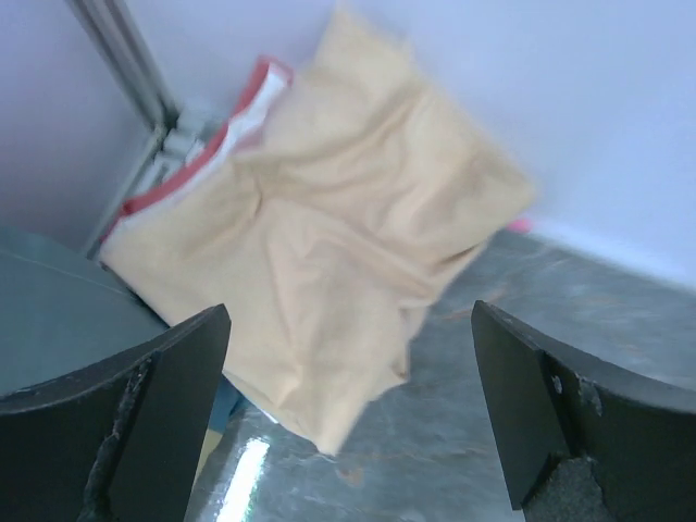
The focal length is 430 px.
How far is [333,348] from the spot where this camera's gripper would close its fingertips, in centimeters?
14.7

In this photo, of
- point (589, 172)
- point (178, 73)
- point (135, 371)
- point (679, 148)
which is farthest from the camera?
point (178, 73)

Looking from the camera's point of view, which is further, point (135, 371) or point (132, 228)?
point (132, 228)

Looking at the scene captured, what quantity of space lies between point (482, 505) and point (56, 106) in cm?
48.4

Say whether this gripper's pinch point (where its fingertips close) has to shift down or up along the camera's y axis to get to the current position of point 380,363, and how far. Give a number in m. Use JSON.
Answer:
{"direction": "down", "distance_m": 0.049}

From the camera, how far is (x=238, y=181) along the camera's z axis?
29.1cm

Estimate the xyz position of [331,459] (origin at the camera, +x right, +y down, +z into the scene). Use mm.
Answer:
(-19, 161, 346)

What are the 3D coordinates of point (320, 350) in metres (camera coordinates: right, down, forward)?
(-0.023, 0.060, 0.293)

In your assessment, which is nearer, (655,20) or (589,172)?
(655,20)

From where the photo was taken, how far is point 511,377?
11.3cm

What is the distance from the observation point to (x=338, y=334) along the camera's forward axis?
292 millimetres

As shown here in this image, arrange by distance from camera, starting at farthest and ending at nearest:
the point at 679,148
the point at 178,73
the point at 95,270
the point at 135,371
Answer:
the point at 178,73 > the point at 679,148 > the point at 95,270 > the point at 135,371

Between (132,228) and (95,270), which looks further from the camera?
(132,228)

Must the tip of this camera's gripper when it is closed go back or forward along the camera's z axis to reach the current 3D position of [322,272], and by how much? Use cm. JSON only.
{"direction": "forward", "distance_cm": 15.2}

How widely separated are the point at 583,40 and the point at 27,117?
40.5cm

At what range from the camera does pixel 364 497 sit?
338mm

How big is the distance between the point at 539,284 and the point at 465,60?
0.222 metres

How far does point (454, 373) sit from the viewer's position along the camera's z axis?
0.374m

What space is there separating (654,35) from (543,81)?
0.063m

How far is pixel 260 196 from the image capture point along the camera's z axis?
0.304m

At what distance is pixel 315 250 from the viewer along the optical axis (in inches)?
11.93

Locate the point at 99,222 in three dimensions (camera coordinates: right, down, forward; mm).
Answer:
(-266, -42, 442)

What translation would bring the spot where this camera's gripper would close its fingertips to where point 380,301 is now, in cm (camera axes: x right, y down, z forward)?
(2.0, 0.9, 14.7)

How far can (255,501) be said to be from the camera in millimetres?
333

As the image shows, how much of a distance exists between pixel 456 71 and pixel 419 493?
0.325 m

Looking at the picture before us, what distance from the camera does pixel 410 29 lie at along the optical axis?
0.282 m

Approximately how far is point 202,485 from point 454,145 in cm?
32.6
